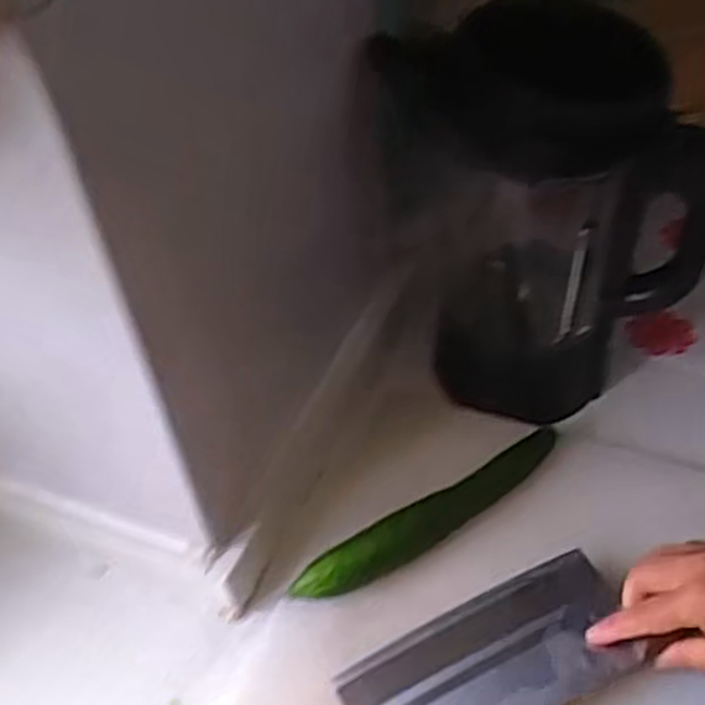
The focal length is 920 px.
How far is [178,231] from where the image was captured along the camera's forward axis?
2.538 ft

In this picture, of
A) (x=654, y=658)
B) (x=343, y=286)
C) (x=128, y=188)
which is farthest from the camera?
(x=343, y=286)

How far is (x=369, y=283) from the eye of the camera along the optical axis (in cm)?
82.7

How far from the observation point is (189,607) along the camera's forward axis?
25.76 inches

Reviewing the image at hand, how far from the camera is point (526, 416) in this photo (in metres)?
0.759

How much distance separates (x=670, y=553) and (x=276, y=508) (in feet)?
1.017

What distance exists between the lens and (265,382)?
0.891 meters

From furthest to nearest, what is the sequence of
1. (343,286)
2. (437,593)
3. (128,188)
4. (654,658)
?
(343,286), (128,188), (437,593), (654,658)

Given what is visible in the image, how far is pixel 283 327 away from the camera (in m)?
0.855

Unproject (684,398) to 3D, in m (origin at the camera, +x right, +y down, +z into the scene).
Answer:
(0.282, 0.039, 0.757)

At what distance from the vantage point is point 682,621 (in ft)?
1.743

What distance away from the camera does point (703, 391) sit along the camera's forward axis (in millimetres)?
761

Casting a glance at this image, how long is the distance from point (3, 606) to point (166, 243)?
309 mm

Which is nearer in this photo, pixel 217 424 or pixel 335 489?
pixel 335 489

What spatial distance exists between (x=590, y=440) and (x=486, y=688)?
23.3cm

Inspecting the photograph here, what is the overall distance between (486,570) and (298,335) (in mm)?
322

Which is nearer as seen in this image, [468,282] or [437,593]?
[437,593]

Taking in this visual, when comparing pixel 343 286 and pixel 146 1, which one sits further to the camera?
pixel 343 286

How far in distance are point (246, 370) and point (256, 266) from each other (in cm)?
11.8

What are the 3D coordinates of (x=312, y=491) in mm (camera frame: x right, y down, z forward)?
(-32, 113, 741)

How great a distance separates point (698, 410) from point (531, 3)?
1.138 feet

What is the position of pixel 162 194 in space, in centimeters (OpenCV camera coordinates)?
(-14.6, -12.1, 74.3)

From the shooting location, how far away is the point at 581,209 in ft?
2.491
